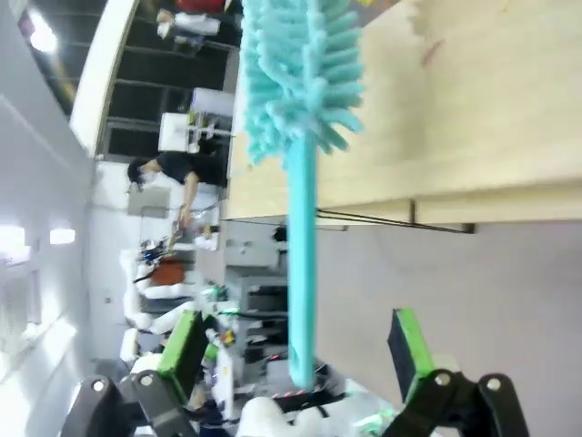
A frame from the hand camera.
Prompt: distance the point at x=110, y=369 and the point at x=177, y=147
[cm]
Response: 440.4 cm

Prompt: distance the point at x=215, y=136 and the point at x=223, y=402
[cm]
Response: 387.8 cm

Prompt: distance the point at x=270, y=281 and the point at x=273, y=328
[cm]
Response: 60.7 cm

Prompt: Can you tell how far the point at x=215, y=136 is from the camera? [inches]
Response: 193.9 in

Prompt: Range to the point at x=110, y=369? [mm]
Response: 5311 mm

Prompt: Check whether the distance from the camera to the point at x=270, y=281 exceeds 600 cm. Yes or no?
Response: no

